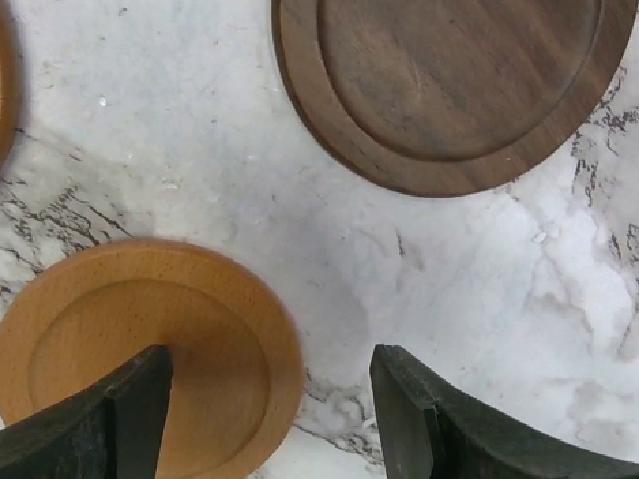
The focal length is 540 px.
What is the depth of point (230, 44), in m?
0.130
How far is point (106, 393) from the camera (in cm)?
10.5
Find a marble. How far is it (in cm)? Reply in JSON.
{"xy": [563, 292], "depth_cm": 16.9}
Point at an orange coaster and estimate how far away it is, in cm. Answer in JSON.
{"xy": [121, 298], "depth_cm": 14.8}
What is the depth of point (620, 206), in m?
0.159
